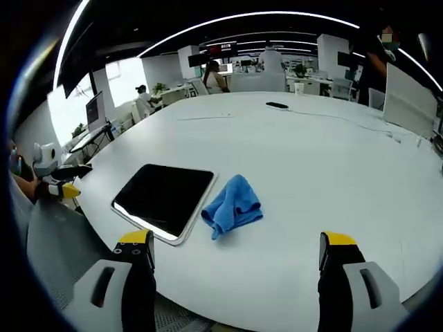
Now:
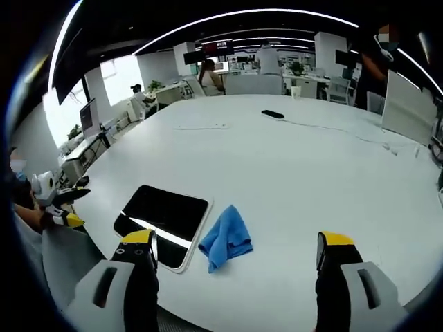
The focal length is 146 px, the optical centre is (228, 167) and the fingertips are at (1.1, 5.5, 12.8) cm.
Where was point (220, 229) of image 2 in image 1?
[226, 194]
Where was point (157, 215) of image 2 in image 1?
[158, 190]
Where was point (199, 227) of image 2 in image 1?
[202, 198]
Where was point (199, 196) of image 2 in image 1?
[204, 169]
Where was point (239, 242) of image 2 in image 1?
[247, 207]
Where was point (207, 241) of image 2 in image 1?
[211, 207]
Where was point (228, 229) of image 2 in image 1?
[235, 195]
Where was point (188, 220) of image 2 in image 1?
[191, 192]
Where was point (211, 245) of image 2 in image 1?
[216, 210]
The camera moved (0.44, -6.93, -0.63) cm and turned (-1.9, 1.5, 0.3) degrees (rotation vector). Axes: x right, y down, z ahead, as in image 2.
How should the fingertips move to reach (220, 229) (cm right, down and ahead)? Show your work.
Match in image 1: (226, 194)
Lens distortion: too large to triangulate
Estimated depth ~ 23.0 cm
Right of the camera ~ -1.3 cm
Down from the camera ~ 10.5 cm
From the fingertips = (right, down, depth) - fingertips = (-1.3, 10.5, 23.0) - (1.1, 5.5, 12.8) = (-2.4, 5.0, 10.2) cm
Is that point where the fingertips would close? no
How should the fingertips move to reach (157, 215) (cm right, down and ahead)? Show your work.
Match in image 1: (158, 190)
Lens distortion: too large to triangulate
Estimated depth ~ 27.9 cm
Right of the camera ~ -15.5 cm
Down from the camera ~ 10.5 cm
From the fingertips = (right, down, depth) - fingertips = (-15.5, 10.5, 27.9) - (1.1, 5.5, 12.8) = (-16.6, 5.0, 15.1) cm
Is that point where the fingertips would close? no
